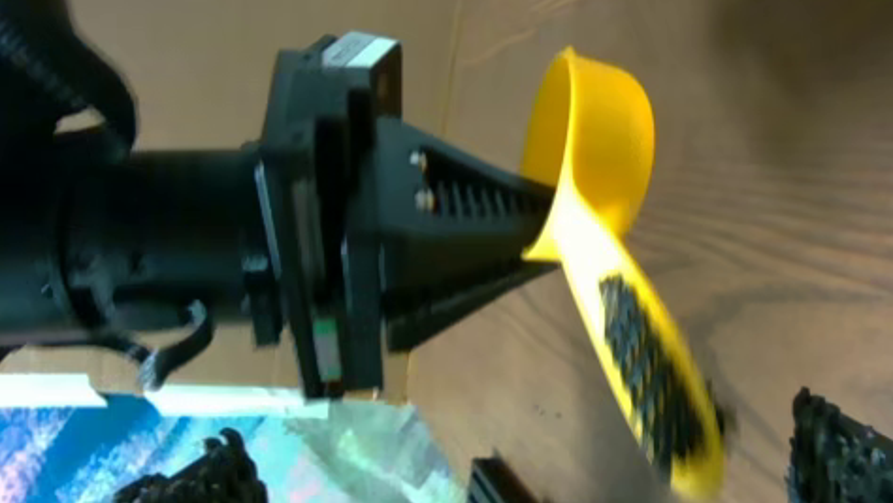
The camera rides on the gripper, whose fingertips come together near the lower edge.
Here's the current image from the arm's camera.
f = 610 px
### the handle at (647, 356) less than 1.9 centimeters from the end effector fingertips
No

